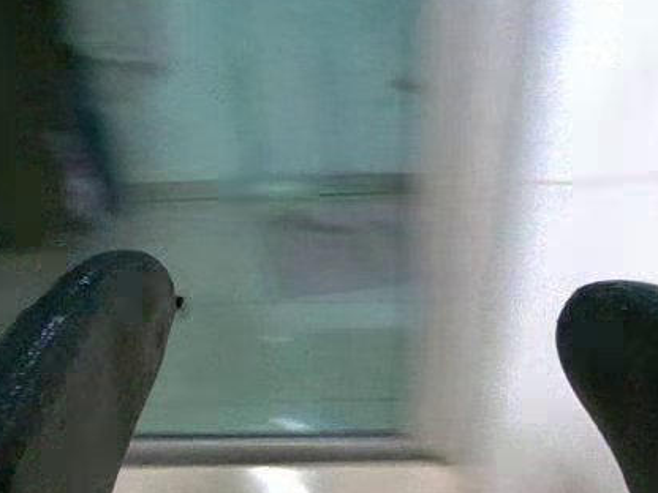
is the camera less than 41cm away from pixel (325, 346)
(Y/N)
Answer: N
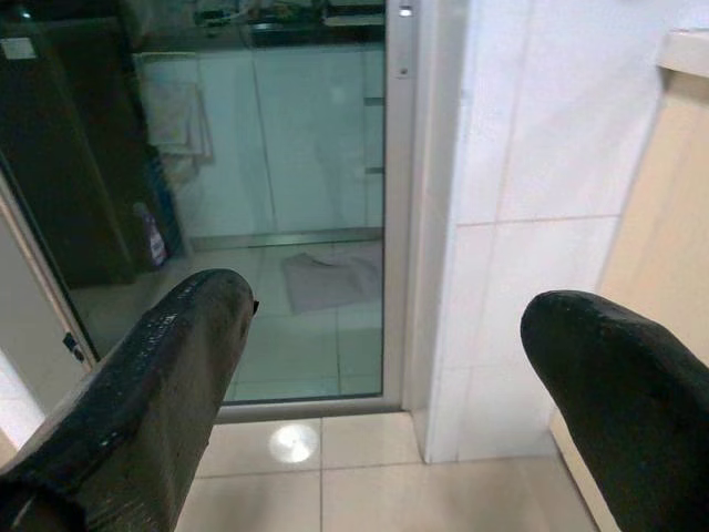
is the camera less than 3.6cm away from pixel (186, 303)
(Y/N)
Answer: N
